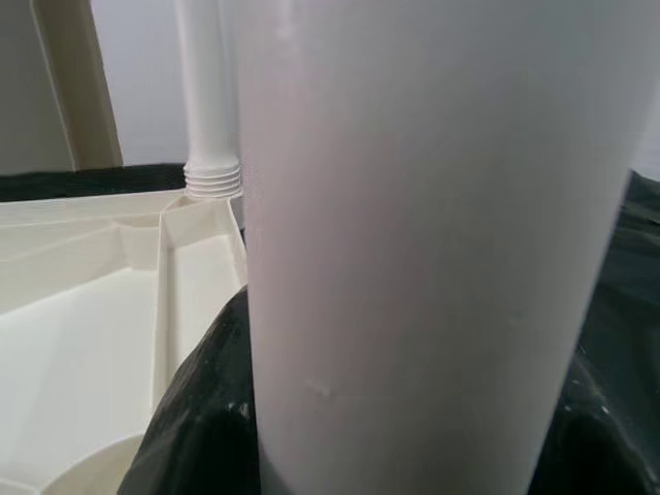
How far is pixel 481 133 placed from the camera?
0.05 metres

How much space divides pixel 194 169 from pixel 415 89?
0.38 m

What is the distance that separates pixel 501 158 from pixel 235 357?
0.05 meters

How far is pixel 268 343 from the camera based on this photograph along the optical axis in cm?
5.6

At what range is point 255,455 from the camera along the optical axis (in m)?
0.06

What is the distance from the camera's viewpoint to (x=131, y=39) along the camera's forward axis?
39.9cm

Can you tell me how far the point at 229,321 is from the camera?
0.07 m

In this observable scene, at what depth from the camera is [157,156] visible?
1.430 feet

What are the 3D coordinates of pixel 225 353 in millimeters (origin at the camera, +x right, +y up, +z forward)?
(-16, -17, 63)

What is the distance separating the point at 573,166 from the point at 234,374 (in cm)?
5.2

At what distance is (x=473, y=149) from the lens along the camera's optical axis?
0.05 metres

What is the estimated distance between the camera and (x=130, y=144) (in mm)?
433

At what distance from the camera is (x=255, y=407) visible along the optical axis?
5.9cm

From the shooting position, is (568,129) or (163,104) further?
(163,104)

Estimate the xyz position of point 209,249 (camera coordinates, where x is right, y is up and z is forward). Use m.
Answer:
(-0.103, -0.006, 0.356)

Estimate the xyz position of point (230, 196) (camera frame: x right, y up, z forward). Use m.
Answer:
(-0.093, 0.043, 0.390)

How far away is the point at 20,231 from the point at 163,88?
0.686 feet

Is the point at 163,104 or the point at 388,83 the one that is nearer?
the point at 388,83
